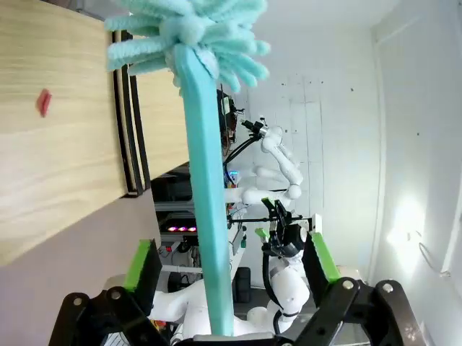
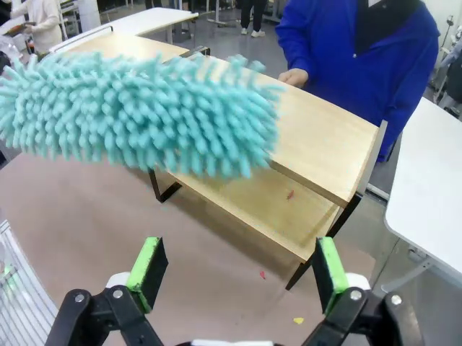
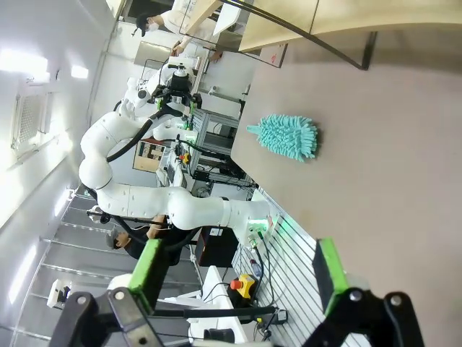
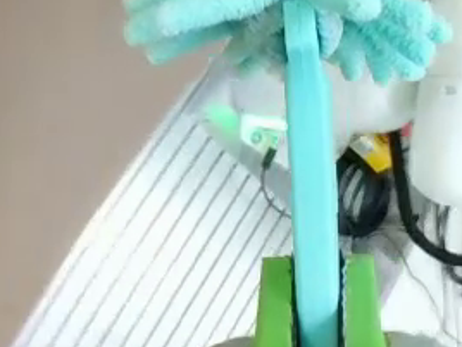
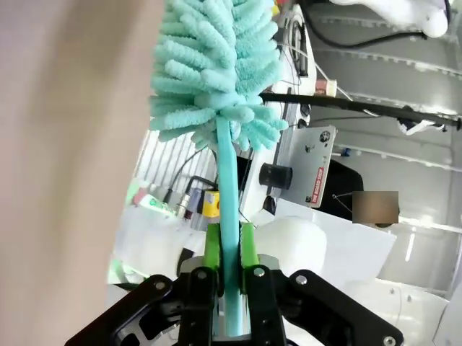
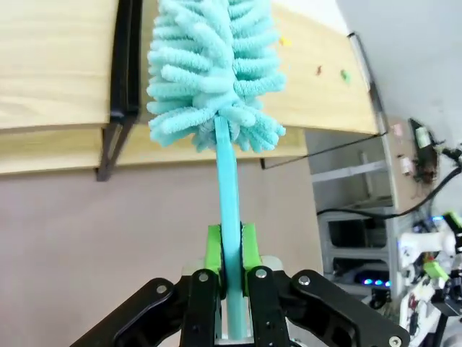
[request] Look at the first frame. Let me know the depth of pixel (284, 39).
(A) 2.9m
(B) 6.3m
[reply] (A) 2.9m
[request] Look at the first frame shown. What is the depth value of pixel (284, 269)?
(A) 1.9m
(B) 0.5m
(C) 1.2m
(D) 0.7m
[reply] (D) 0.7m
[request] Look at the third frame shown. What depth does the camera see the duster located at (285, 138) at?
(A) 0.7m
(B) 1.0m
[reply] (A) 0.7m
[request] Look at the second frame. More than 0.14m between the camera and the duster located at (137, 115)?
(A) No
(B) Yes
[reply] (B) Yes
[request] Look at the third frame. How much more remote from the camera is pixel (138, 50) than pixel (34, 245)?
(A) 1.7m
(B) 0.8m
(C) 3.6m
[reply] (A) 1.7m
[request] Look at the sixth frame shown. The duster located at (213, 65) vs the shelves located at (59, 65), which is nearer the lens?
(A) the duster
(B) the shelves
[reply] (A) the duster
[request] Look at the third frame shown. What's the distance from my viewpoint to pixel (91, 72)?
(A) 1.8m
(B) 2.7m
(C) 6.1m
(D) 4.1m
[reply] (D) 4.1m
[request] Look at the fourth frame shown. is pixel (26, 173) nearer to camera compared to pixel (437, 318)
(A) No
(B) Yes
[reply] (B) Yes
